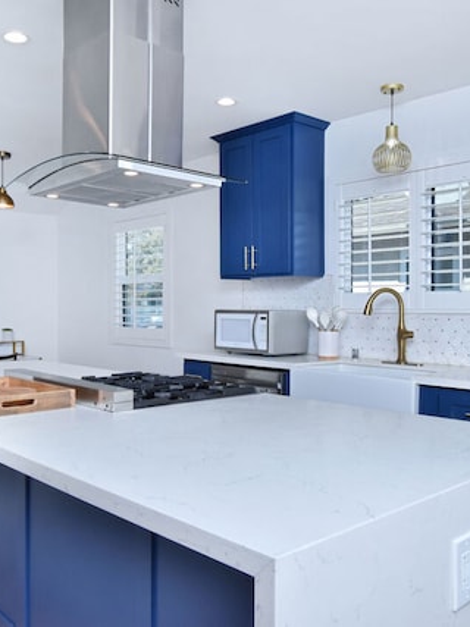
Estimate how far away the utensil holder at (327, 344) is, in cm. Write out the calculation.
Edge pixels: (328, 330), (328, 359)
Actual span ≈ 18.2 cm
Span in the image = 359 - 330 = 29 px
Focal length ≈ 610 px
Depth = focal length × actual span / span in the image = 610 × 18.2 / 29 = 382.8 cm
